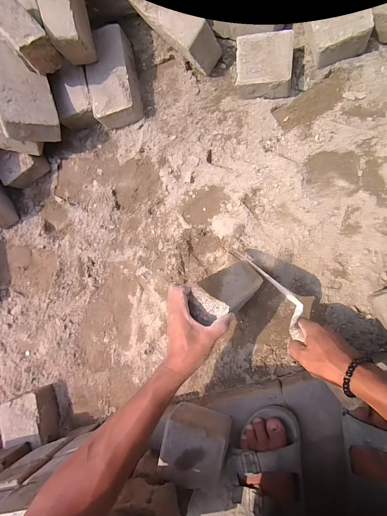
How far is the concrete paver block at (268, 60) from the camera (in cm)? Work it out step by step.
Endpoints: (265, 32), (265, 98)
True span ≈ 14.6 cm
Apparent span = 98 - 32 = 66 px
Focal length ≈ 240 px
Distance from the camera = focal length × true span / apparent span = 240 × 14.6 / 66 = 53.1 cm
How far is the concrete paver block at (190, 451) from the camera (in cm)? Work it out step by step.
Endpoints: (204, 406), (183, 488)
True span ≈ 14.7 cm
Apparent span = √((204 - 183)² + (488 - 406)²) = 85 px
Distance from the camera = focal length × true span / apparent span = 240 × 14.7 / 85 = 41.5 cm
